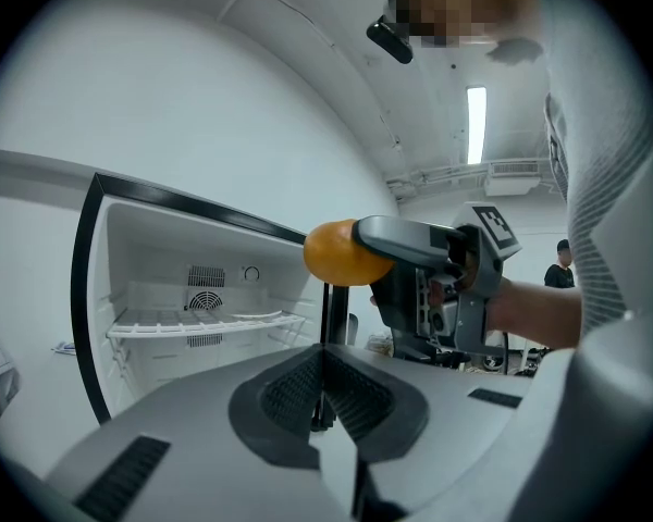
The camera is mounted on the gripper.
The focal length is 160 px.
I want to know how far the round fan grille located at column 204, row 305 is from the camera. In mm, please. 319 mm.
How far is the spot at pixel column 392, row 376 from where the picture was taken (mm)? 66 mm.
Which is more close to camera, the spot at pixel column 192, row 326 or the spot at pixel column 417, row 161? The spot at pixel column 192, row 326.
